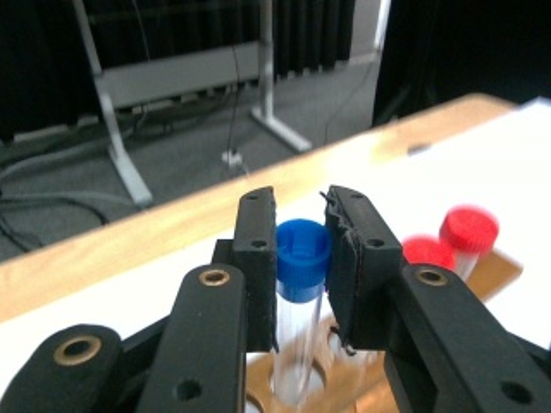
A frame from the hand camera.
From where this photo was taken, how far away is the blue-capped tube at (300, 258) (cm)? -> 9
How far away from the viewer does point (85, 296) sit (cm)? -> 29
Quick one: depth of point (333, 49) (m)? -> 2.50
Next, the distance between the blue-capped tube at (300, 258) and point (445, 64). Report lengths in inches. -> 59
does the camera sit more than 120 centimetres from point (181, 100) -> yes
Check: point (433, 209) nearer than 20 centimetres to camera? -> no
